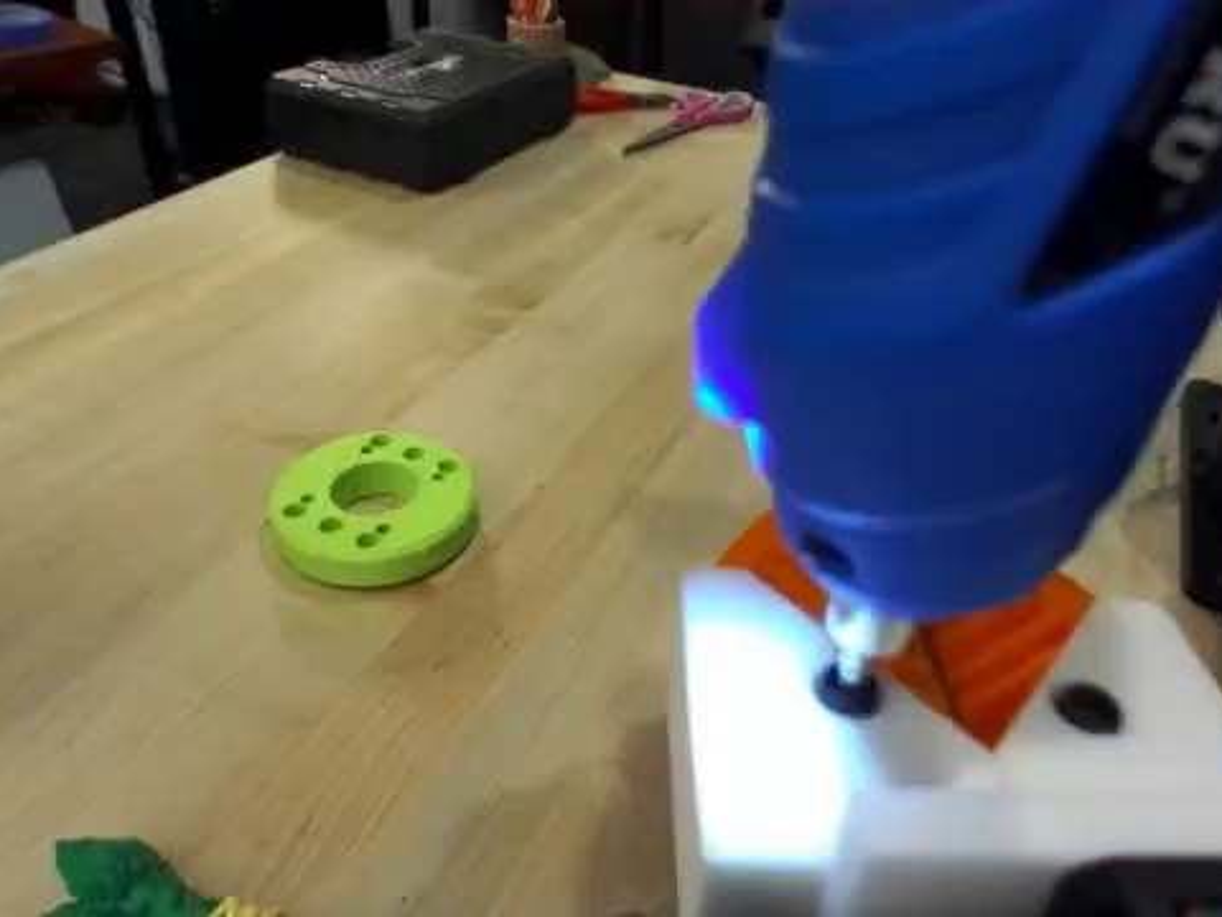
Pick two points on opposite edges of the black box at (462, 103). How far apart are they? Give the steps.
Physical size ≈ 26.8 cm
Opposite edges: (282, 150), (575, 74)
Size in the image = √((575 − 282)² + (150 − 74)²) = 303 px
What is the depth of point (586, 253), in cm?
65.7
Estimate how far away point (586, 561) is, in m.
0.408
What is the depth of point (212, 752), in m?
0.321
